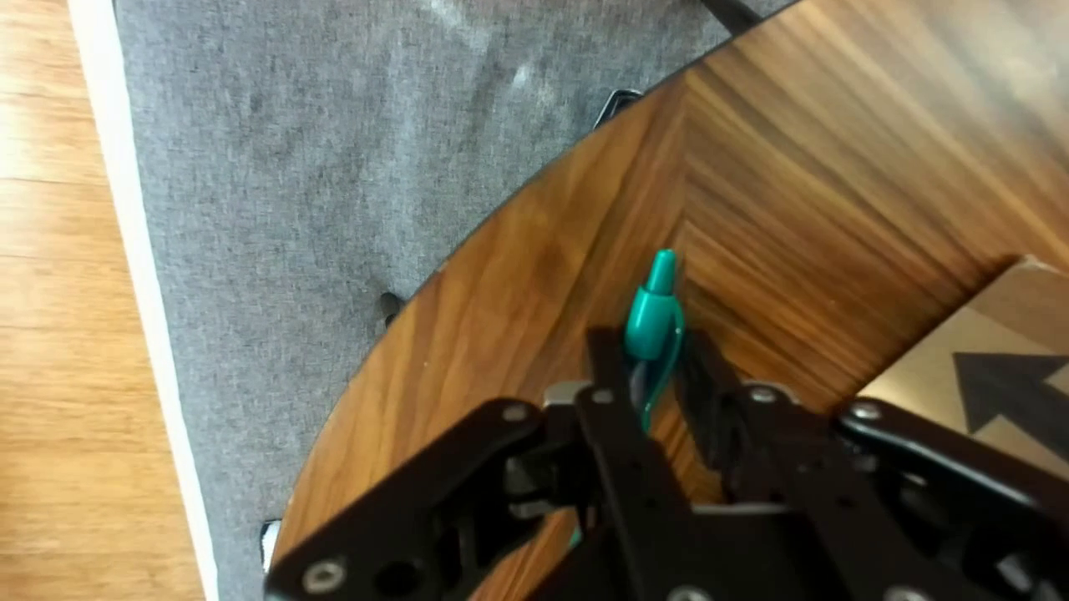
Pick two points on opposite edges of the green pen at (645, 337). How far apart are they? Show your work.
True size ~ 1.6 cm
Opposite edges: (623, 331), (681, 347)
Size in the image = sqrt((681 - 623)**2 + (347 - 331)**2) = 60 px
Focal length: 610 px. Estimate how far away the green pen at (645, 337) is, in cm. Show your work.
Distance from the camera = focal length * true size / size in the image = 610 * 1.6 / 60 = 16.3 cm
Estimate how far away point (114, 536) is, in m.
1.330
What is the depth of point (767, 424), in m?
0.117
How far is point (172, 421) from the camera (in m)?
0.750
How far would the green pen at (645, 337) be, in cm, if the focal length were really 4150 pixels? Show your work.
Distance from the camera = focal length * true size / size in the image = 4150 * 1.6 / 60 = 110.7 cm
